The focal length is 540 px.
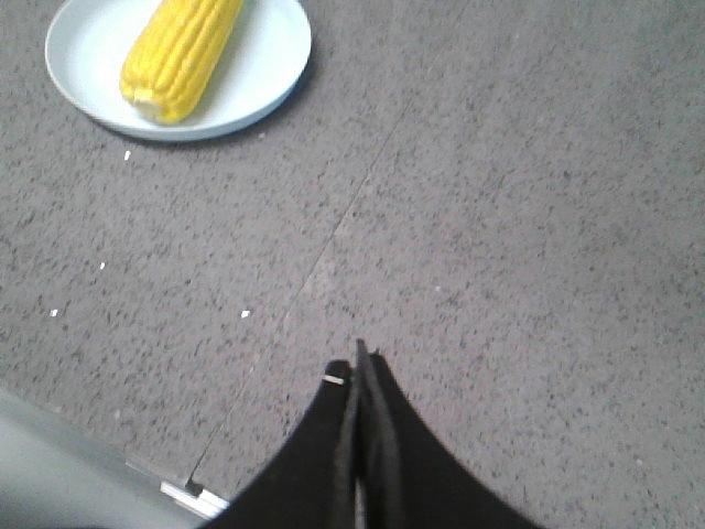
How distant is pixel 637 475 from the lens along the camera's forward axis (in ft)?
0.90

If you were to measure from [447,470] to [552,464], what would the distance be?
0.23 metres

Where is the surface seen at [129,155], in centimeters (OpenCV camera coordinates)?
(-14.4, -6.3, 35.8)

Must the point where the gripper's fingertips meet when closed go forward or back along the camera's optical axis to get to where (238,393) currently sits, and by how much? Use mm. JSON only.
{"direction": "forward", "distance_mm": 164}

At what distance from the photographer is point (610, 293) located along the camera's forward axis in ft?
1.08

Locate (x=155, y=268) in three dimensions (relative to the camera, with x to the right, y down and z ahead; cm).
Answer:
(-11.2, 1.0, 31.5)

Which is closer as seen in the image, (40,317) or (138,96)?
(40,317)

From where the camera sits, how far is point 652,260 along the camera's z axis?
1.133 ft

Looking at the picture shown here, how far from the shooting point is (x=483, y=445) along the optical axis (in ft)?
0.91

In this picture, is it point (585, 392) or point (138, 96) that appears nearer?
point (585, 392)

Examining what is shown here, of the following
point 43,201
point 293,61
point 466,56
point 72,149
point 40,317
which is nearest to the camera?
point 40,317

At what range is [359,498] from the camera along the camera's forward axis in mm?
108

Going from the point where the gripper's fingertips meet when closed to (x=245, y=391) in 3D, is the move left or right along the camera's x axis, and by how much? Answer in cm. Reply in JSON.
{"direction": "left", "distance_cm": 5.7}

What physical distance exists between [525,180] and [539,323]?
108mm

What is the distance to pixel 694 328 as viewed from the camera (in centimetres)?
32.2

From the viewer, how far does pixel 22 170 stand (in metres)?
0.34

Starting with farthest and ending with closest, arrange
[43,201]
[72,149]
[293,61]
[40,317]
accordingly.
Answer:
[293,61], [72,149], [43,201], [40,317]

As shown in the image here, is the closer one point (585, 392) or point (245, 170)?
point (585, 392)

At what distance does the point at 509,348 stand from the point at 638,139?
0.21 m

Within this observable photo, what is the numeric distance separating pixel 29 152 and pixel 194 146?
10.3 cm

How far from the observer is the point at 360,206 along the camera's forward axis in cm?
35.1

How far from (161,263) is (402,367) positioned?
0.15m

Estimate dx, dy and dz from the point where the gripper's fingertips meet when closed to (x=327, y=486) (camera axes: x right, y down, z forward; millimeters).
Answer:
(-6, -2, -47)

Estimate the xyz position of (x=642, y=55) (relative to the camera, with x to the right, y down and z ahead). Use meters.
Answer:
(0.244, -0.163, 0.456)

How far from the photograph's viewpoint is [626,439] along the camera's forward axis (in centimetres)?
28.4

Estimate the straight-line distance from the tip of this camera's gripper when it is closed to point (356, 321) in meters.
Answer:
0.19

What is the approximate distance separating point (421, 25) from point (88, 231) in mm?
307
